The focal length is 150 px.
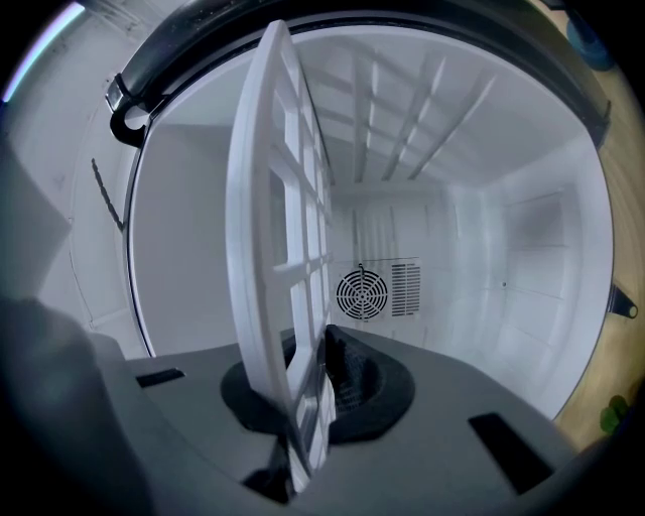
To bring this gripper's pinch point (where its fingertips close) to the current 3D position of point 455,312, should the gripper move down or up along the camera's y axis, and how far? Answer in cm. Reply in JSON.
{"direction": "down", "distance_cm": 5.3}

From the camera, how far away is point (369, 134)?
0.405ft

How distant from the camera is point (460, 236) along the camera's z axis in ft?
0.663

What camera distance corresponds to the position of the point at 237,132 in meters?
0.040

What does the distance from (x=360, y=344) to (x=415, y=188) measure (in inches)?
9.13

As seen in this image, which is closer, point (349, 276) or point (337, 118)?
point (337, 118)

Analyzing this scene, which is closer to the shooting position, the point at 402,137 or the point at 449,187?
the point at 402,137

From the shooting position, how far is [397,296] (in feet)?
0.733

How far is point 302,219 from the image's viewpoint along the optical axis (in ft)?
0.257

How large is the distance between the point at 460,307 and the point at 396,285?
0.469 feet

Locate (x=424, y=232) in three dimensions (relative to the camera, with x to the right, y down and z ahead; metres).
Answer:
(0.159, -0.035, 0.209)

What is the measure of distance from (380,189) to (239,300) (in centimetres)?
23.0

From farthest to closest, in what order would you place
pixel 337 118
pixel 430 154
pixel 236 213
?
1. pixel 430 154
2. pixel 337 118
3. pixel 236 213

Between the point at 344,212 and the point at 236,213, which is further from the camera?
the point at 344,212

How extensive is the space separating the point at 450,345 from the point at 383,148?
0.356m

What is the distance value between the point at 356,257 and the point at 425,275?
119 mm

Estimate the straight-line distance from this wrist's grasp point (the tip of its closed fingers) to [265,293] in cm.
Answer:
7.6

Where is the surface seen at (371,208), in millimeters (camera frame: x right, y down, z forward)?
(73, -69, 215)

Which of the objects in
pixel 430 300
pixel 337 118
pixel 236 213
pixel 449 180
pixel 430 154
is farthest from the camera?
pixel 430 300

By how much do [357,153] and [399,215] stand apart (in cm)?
11.4

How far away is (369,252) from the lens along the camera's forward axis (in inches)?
8.71

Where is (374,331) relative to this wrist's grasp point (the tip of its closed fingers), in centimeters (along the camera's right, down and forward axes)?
(9.5, 7.7, 12.8)

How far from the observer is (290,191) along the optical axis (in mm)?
77

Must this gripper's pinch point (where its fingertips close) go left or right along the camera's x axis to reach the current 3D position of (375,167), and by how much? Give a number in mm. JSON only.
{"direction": "right", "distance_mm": 71}

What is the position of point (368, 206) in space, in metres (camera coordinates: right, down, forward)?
(0.068, -0.072, 0.215)

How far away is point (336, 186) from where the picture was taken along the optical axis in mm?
213

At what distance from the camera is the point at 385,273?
0.222m
